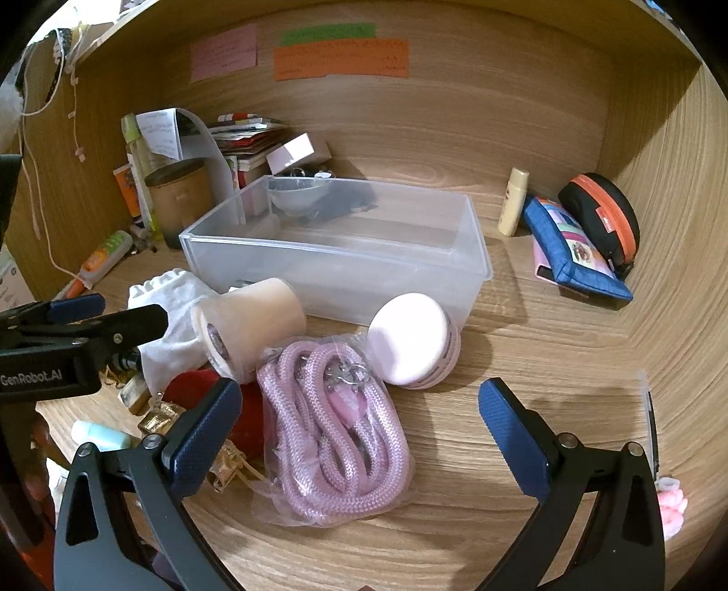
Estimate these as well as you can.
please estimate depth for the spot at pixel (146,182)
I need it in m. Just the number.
0.267

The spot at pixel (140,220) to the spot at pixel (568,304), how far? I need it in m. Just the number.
0.668

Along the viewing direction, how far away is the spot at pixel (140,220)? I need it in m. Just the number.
0.380

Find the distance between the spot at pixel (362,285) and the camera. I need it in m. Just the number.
0.205

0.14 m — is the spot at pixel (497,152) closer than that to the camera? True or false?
false

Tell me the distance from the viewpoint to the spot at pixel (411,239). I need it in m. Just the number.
0.340

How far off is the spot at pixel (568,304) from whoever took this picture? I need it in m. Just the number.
0.261

